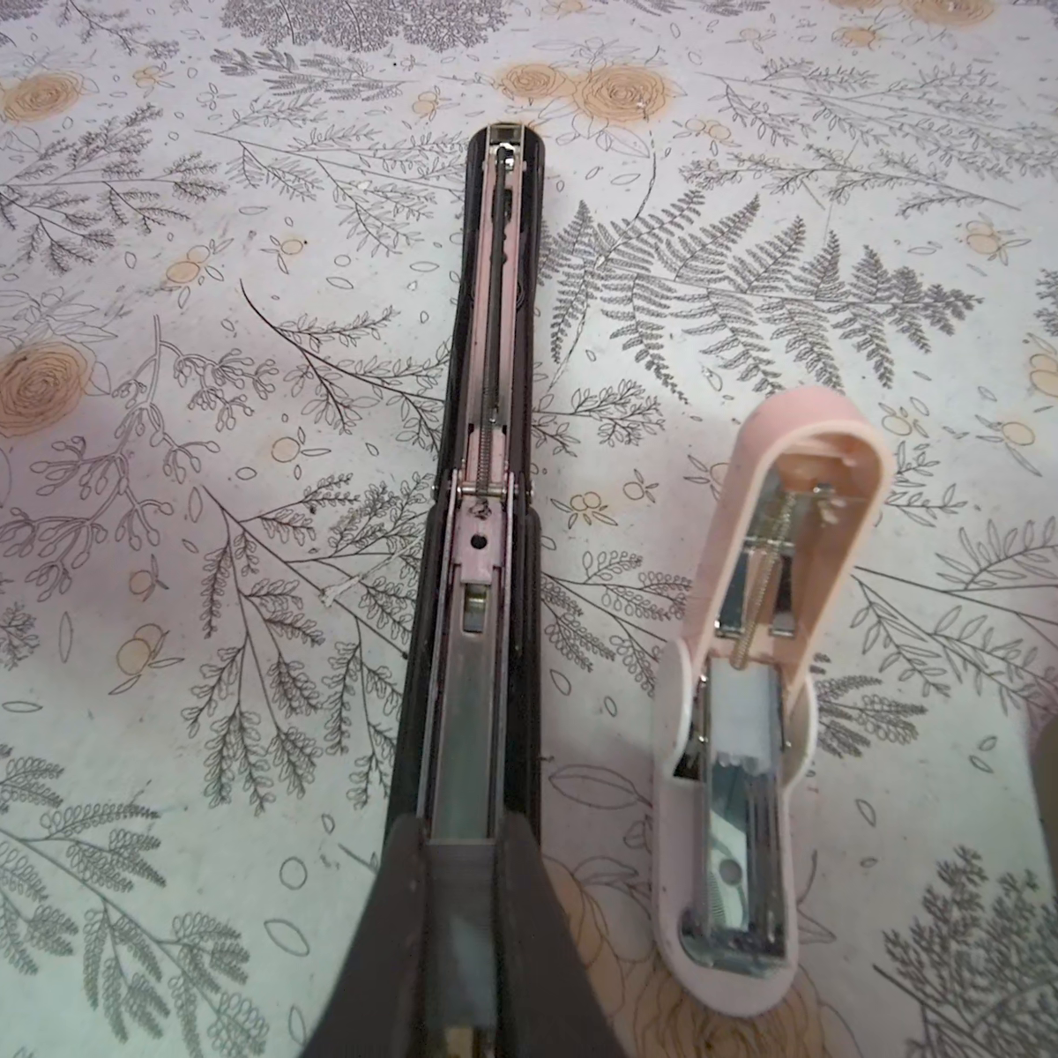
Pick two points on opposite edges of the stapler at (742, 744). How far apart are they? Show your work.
Actual span ≈ 11.4 cm
Opposite edges: (694, 994), (811, 388)
Span in the image = sqrt((811 - 694)^2 + (994 - 388)^2) = 617 px
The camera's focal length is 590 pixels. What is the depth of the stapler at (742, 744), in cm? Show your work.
Depth = focal length * actual span / span in the image = 590 * 11.4 / 617 = 10.9 cm
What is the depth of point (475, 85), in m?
0.277
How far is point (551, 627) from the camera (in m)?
0.158
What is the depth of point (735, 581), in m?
0.119
